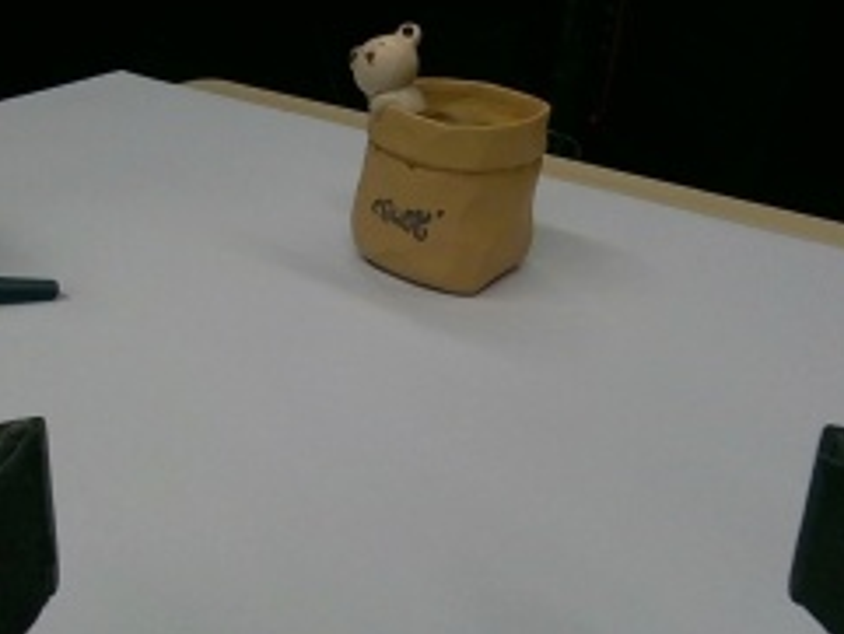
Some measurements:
Q: The tan pot near (453, 162) is how far from the camera?
A: The camera sees the tan pot near (453, 162) at a depth of 12.3 in.
Q: check: width of the tan pot near (453, 162) < 4.4 in? Return a boolean.
A: true
